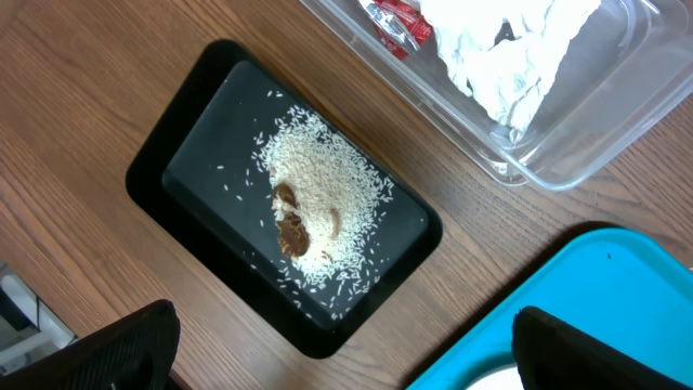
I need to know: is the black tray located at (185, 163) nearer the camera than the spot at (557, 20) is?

No

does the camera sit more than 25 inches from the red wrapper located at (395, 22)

No

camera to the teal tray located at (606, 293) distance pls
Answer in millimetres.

313 millimetres

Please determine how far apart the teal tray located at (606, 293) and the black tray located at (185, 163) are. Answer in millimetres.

427 millimetres

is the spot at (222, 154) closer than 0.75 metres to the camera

Yes

